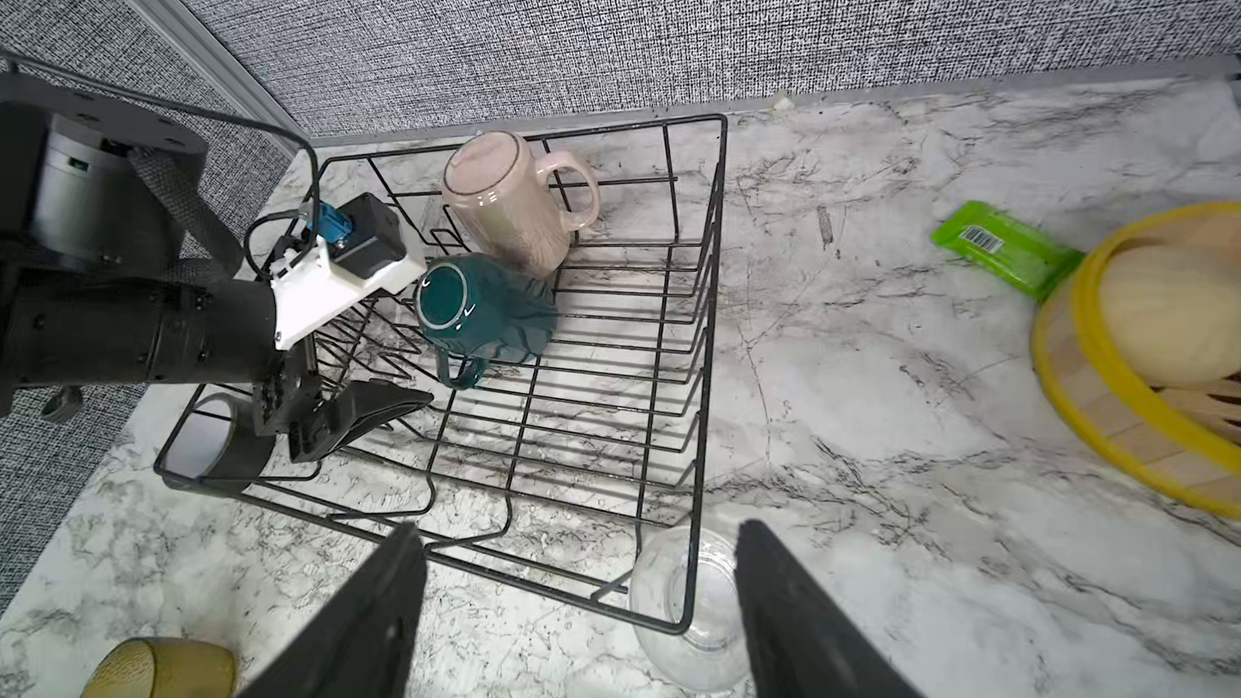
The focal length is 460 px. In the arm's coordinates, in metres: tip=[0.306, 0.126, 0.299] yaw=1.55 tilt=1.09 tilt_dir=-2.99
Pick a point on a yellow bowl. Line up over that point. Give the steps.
Yellow bowl: at (1063, 406)
Going straight down, the gripper lands at: (679, 599)
Error right in the image ≈ 0.247 m
Error up in the image ≈ 0.105 m
Image right, in the arm's axes = (cos(yaw), sin(yaw)) = (cos(1.55), sin(1.55)) = (0.021, 1.000)
Image up, in the arm's axes = (-sin(yaw), cos(yaw)) = (-1.000, 0.021)
Move = error right × image right + error up × image up = 0.247 × (0.021, 1.000) + 0.105 × (-1.000, 0.021) = (-0.100, 0.249) m
New position = tip + move = (0.306, 0.126) + (-0.100, 0.249) = (0.206, 0.375) m
Distance to move = √((-0.100)² + 0.249²) = 0.268 m
Lined up to begin with (within 0.02 m)? 0.268 ≥ 0.02, so no
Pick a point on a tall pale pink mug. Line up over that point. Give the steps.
Tall pale pink mug: at (505, 205)
Going straight down, the gripper lands at: (679, 599)
Error right in the image ≈ -0.117 m
Error up in the image ≈ 0.267 m
Image right, in the arm's axes = (cos(yaw), sin(yaw)) = (cos(1.55), sin(1.55)) = (0.021, 1.000)
Image up, in the arm's axes = (-sin(yaw), cos(yaw)) = (-1.000, 0.021)
Move = error right × image right + error up × image up = -0.117 × (0.021, 1.000) + 0.267 × (-1.000, 0.021) = (-0.269, -0.111) m
New position = tip + move = (0.306, 0.126) + (-0.269, -0.111) = (0.037, 0.015) m
Distance to move = √((-0.269)² + (-0.111)²) = 0.291 m
Lined up to begin with (within 0.02 m)? 0.291 ≥ 0.02, so no
